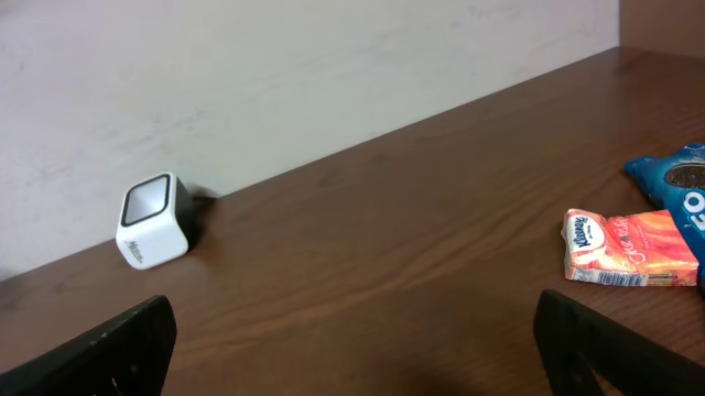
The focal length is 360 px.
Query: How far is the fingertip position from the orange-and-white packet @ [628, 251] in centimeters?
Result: roughly 24.9 cm
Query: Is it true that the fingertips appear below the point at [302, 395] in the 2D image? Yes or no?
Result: no
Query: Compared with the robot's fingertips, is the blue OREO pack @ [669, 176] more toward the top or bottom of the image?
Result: top
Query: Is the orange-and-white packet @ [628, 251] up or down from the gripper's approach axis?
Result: down
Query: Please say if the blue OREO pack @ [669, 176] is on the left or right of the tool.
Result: right
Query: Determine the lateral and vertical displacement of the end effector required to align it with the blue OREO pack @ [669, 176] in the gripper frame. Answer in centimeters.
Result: 26.6 cm to the right / 3.6 cm down
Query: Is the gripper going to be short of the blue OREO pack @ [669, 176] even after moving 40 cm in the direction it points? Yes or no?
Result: no
